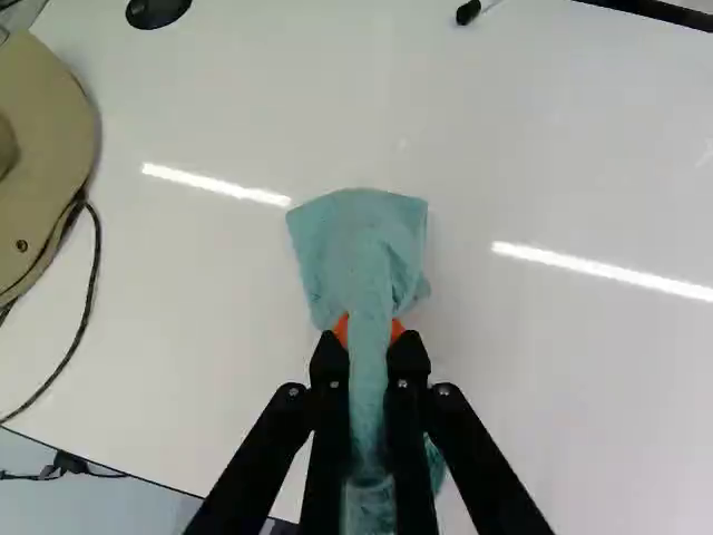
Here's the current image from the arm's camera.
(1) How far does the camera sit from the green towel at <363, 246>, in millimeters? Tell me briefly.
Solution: The depth of the green towel at <363, 246> is 145 millimeters.
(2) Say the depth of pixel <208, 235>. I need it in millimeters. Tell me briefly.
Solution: Seen from the camera, pixel <208, 235> lies at a depth of 257 millimeters.
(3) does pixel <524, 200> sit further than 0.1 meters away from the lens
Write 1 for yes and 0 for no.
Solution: 1
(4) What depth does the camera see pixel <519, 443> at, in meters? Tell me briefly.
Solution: Pixel <519, 443> sits 0.213 meters from the camera.
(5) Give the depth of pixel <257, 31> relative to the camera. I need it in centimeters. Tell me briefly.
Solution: The camera sees pixel <257, 31> at a depth of 30.7 centimeters.
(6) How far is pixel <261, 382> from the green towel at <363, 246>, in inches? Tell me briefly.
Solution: The direct distance between pixel <261, 382> and the green towel at <363, 246> works out to 6.4 inches.
